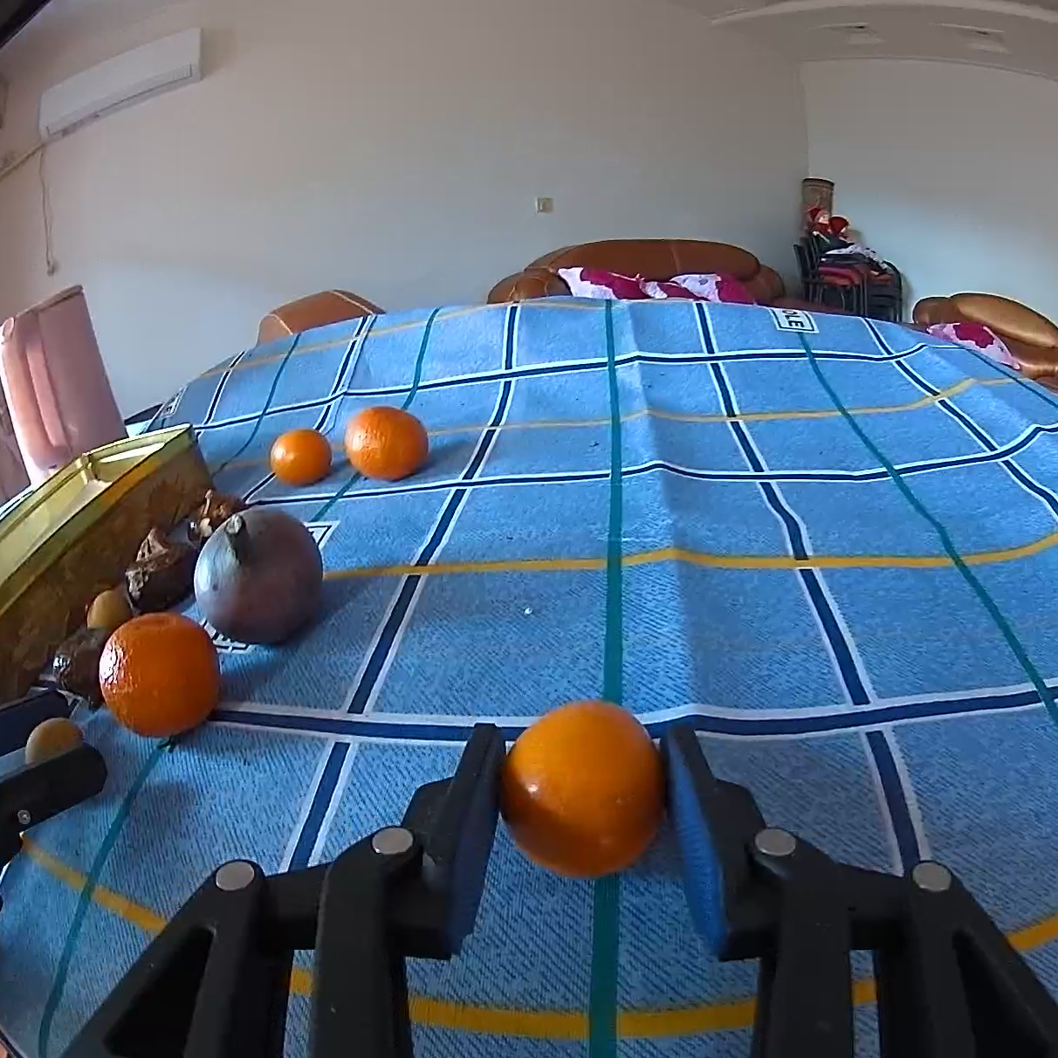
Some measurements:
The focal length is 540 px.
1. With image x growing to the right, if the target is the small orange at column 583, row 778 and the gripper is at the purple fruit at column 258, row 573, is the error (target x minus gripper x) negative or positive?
Positive
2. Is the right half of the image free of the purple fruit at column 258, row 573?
Yes
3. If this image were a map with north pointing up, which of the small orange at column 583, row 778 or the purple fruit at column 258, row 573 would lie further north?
The purple fruit
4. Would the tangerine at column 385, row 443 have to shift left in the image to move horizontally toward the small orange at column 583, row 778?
No
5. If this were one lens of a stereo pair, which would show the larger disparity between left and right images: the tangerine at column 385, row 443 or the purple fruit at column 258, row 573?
The purple fruit
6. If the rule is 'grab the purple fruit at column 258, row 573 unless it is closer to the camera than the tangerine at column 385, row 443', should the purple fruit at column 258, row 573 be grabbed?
No
